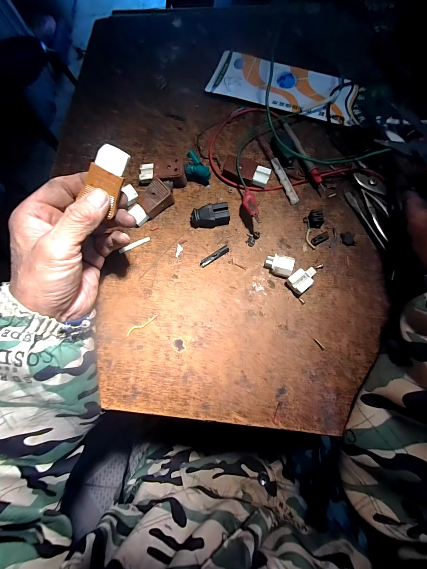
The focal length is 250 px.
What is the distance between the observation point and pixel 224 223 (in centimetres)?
31.0

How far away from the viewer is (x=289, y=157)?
31.9 centimetres

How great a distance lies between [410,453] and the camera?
0.728ft

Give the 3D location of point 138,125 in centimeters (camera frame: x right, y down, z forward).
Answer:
(-10.7, -23.0, 35.9)

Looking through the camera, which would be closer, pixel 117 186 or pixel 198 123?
pixel 117 186

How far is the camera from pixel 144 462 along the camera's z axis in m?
0.508

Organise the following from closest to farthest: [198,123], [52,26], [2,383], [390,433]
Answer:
[2,383] → [390,433] → [198,123] → [52,26]

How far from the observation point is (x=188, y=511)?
0.942ft

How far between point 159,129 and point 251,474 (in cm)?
55.8

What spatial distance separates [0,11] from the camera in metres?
1.225

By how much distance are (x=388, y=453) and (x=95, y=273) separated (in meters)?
0.328

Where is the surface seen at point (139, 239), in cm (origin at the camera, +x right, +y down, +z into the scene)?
(-9.3, -5.6, 31.5)

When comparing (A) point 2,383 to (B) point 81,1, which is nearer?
(A) point 2,383

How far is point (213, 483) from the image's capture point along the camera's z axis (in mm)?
397

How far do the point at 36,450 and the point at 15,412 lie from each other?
0.163 feet

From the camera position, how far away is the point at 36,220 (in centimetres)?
20.4

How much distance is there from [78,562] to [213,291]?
278 mm

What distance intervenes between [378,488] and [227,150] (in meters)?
0.417

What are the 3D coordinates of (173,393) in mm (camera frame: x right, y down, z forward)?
(-43, 118, 270)

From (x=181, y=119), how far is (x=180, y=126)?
0.037 feet

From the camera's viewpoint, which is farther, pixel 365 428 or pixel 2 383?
pixel 365 428

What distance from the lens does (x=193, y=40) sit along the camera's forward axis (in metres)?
0.395

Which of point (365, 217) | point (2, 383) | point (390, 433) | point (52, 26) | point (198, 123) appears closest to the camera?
point (2, 383)
